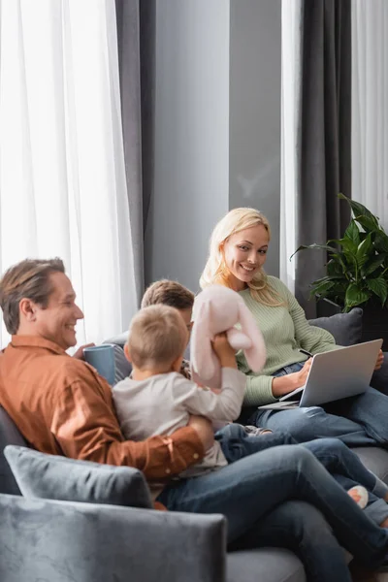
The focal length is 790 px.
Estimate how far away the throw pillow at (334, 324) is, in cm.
343.6
